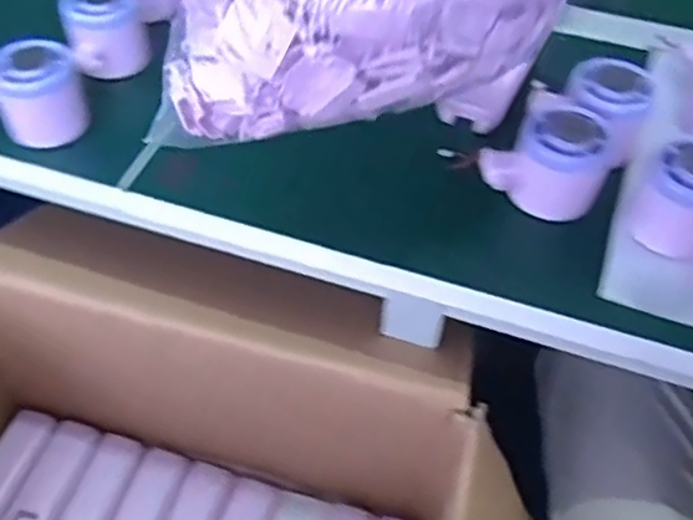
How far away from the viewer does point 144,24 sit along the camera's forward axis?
62.2 cm

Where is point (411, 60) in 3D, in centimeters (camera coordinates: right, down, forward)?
(3.2, -9.9, 38.0)

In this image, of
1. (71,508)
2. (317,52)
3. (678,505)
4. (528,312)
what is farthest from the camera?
(71,508)

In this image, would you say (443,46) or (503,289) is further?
(503,289)

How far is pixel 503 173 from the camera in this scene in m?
0.491

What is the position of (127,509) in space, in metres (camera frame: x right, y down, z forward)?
(-0.190, 0.216, 0.643)

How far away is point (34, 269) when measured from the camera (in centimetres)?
56.4

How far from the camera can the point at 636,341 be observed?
45.0 centimetres

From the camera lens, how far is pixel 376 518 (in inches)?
25.78

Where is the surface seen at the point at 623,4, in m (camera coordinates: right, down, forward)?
(0.259, -0.240, 0.728)

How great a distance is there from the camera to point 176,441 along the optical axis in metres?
0.676

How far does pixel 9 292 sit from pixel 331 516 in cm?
32.5

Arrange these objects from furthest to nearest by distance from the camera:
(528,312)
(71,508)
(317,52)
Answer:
(71,508)
(528,312)
(317,52)

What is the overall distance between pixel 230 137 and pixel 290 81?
0.052 m

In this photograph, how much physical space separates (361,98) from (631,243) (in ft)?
0.691

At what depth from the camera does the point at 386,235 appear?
1.603 feet

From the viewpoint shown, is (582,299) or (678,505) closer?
(582,299)

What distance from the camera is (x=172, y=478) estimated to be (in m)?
0.663

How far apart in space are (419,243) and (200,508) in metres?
0.328

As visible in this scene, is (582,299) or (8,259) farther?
(8,259)

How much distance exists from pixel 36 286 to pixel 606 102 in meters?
0.418

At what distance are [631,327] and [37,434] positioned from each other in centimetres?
51.0

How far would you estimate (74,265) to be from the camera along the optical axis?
579 mm
